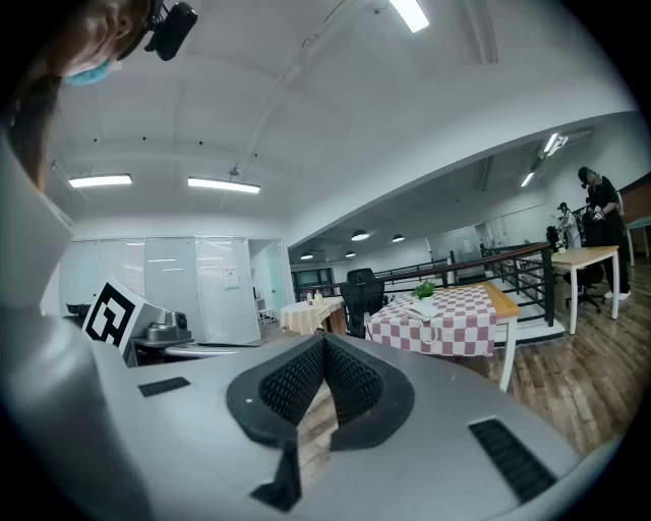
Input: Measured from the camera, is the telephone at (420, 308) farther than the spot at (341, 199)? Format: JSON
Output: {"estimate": false}
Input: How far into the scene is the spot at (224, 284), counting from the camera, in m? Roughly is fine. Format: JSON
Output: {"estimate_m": 2.86}
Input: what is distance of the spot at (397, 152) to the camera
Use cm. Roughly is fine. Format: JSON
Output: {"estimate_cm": 183}
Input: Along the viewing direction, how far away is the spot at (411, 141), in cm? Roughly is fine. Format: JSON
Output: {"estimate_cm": 166}
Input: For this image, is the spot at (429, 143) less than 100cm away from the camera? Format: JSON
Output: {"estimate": false}
